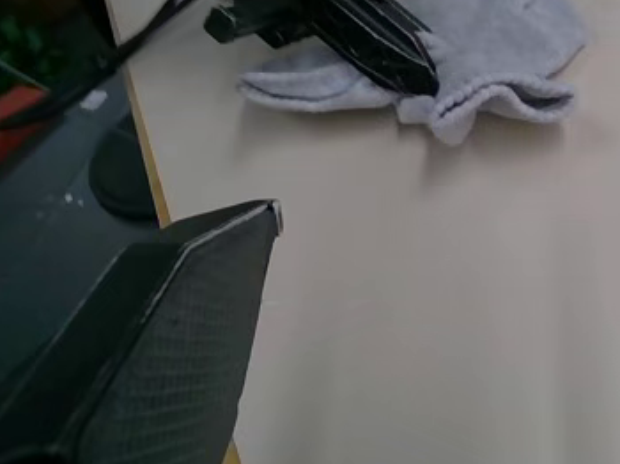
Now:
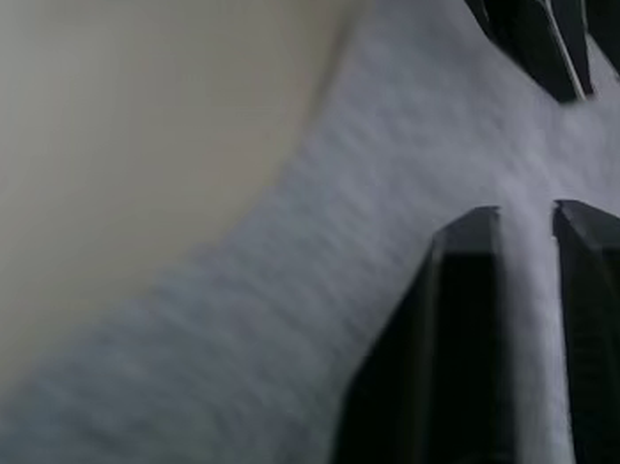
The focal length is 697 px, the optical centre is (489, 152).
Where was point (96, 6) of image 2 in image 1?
[446, 192]
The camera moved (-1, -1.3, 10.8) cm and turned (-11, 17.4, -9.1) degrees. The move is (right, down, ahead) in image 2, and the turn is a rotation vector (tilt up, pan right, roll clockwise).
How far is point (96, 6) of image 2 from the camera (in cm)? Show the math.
Match in image 1: (446, 192)
Lens distortion: small
With the camera's turn undone = (446, 192) rotated by (11, -17.4, 9.1) degrees = (226, 29)
Parallax in x = 226 - 96 = 130 px
Pixels from centre = 226 - 489 = -263 px
Depth = (focal length · move right - pixels from centre · move ahead) / parallax = (697 · (-1) - (-263) · 10.8) / 130 = (-697 - (-2840.4)) / 130 = 2143.4 / 130 = 16.5 cm
